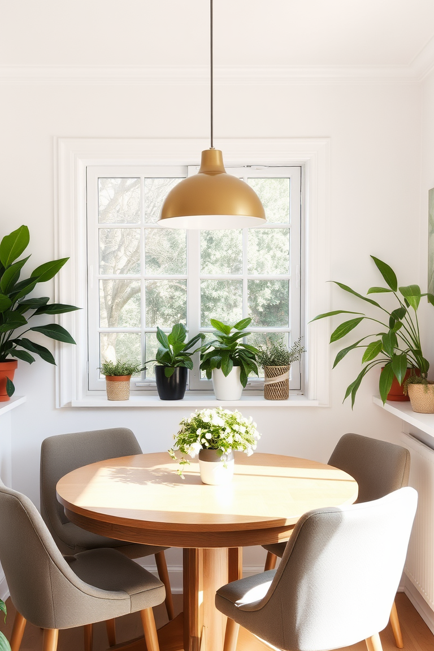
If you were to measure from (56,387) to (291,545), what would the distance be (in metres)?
1.94

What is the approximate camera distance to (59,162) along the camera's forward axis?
11.1 ft

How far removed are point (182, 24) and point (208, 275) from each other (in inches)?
51.6

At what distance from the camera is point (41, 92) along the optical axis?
133 inches

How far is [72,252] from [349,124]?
1.65 meters

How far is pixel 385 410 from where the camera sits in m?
3.40

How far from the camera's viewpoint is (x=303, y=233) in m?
3.61

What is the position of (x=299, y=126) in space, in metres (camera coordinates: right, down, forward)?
(0.44, -1.07, 3.41)

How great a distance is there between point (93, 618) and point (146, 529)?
1.24 feet

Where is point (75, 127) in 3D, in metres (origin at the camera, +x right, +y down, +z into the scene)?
(-0.77, -1.07, 3.39)

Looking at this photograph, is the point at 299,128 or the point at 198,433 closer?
the point at 198,433

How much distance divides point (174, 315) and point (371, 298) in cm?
111

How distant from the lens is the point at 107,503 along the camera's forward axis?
2137 millimetres

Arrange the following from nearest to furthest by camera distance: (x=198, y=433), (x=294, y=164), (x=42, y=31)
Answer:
1. (x=198, y=433)
2. (x=42, y=31)
3. (x=294, y=164)

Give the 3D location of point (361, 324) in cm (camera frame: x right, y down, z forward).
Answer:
(79, 0, 340)

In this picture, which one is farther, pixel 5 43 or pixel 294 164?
pixel 294 164

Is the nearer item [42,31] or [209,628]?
[209,628]

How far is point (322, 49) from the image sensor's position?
124 inches

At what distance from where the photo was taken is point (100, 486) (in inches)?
92.5

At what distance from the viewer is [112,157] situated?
341cm

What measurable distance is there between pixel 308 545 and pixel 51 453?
60.6 inches

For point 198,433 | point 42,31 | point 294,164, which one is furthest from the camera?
point 294,164

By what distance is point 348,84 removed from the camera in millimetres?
3402
